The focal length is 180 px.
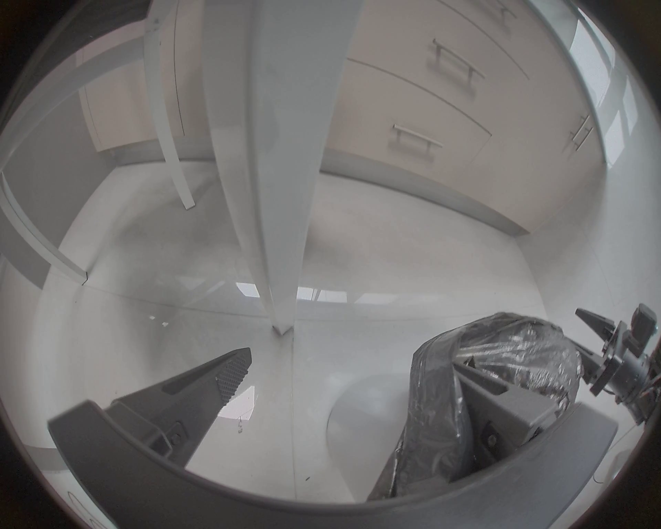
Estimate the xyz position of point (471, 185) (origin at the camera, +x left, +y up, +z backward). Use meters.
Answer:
(-0.494, 0.283, -0.491)

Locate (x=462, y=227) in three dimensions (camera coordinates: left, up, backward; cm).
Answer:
(-53.6, 15.5, -61.6)

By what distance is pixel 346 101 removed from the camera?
0.314 meters

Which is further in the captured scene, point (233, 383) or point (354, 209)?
point (354, 209)

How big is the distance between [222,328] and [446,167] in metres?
0.701

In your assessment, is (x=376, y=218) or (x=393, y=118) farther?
(x=376, y=218)

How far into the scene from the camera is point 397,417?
9.75 inches

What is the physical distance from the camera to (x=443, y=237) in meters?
0.538

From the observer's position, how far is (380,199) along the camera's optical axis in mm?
546

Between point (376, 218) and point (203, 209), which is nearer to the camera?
point (203, 209)

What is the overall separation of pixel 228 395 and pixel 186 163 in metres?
0.685

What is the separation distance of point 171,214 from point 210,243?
0.158 meters

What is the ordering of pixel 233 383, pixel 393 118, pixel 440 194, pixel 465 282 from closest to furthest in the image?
pixel 233 383, pixel 393 118, pixel 465 282, pixel 440 194

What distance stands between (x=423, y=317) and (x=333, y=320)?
210mm

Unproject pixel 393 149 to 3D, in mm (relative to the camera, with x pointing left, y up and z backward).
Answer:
(-173, 318, -418)

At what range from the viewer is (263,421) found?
0.206 meters

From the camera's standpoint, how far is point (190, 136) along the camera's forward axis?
336 mm

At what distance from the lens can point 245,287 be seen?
0.996ft

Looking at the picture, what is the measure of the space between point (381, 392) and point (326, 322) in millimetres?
162

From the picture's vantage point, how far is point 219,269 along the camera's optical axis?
30.7 cm

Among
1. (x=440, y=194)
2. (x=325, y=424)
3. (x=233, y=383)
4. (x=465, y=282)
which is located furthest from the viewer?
(x=440, y=194)

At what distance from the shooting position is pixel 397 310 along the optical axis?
35.7cm

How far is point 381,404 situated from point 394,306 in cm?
19.2
